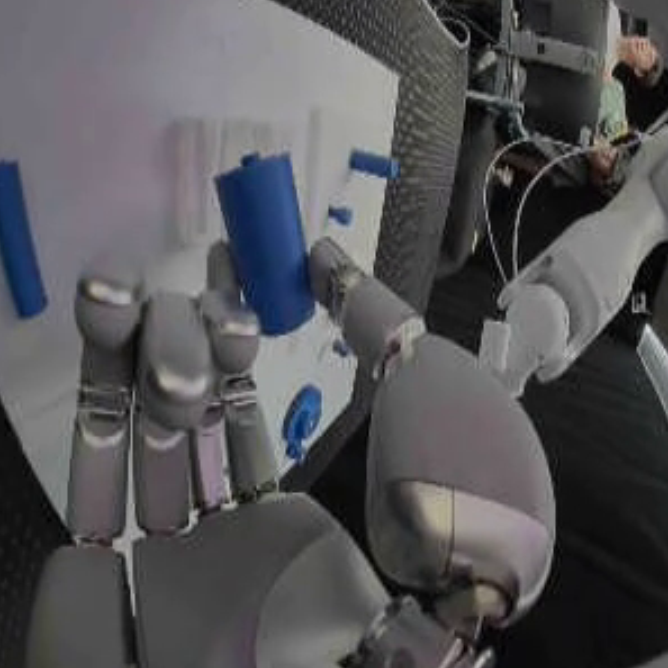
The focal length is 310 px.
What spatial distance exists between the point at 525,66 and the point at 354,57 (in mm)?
1206

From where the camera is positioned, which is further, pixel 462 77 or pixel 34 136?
pixel 462 77

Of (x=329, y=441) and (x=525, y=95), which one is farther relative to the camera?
(x=525, y=95)

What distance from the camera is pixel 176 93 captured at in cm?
11.8

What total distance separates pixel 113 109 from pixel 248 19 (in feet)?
0.302

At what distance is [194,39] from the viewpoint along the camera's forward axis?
0.373 ft

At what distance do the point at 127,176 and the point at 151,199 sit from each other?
0.67 inches

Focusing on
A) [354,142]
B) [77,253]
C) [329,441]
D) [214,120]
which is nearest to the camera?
[77,253]

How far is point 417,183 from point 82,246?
45.6cm

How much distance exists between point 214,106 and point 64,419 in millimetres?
162

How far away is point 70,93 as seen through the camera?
0.252 ft

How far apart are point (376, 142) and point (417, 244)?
0.872 ft

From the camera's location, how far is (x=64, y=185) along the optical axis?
0.289 ft

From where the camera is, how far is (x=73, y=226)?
97 millimetres

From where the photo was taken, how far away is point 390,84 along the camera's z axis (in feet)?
0.932

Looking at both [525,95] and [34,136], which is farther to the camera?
[525,95]

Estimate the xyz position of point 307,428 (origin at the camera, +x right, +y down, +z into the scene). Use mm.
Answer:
(-28, 84, 327)

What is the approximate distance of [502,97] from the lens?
92.7 centimetres

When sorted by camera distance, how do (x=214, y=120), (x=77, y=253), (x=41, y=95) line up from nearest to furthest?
(x=41, y=95), (x=77, y=253), (x=214, y=120)

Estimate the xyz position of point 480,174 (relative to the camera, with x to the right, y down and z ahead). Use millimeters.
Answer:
(686, -571, 1239)

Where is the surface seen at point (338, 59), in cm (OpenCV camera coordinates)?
(1.0, -17.8, 20.6)

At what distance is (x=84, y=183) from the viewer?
0.096 m

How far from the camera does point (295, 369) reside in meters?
0.302
